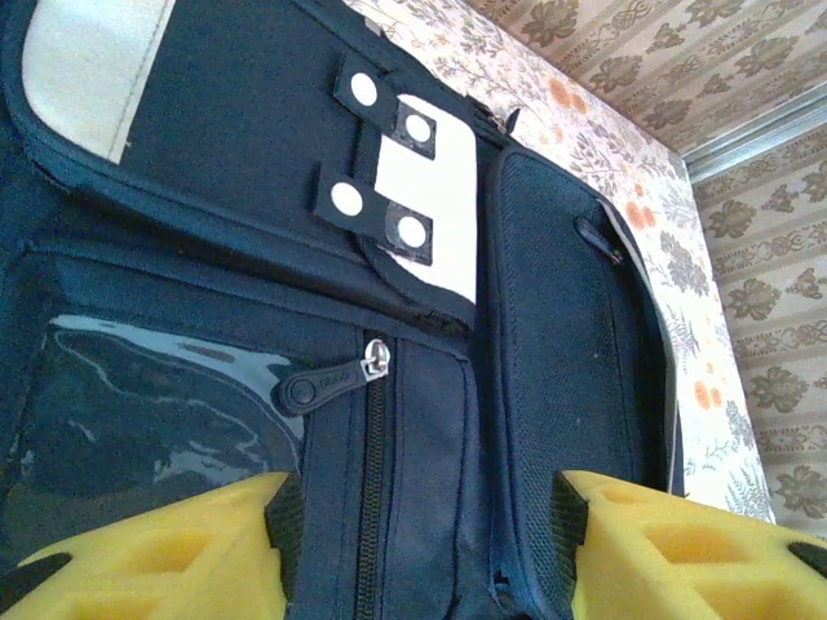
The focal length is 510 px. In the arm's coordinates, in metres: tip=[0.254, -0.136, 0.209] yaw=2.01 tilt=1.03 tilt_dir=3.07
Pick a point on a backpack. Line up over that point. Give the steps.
Backpack: at (427, 257)
Where the gripper would land: (267, 506)
Error right in the image ≈ 0.055 m
Error up in the image ≈ 0.098 m
Image right, in the arm's axes = (cos(yaw), sin(yaw)) = (cos(2.01), sin(2.01)) = (-0.425, 0.905)
Image up, in the arm's axes = (-sin(yaw), cos(yaw)) = (-0.905, -0.425)
Move = error right × image right + error up × image up = 0.055 × (-0.425, 0.905) + 0.098 × (-0.905, -0.425) = (-0.112, 0.008) m
New position = tip + move = (0.254, -0.136) + (-0.112, 0.008) = (0.142, -0.128) m
Length of the move = √((-0.112)² + 0.008²) = 0.112 m
Lined up before the move (within 0.02 m)? 0.112 ≥ 0.02, so no
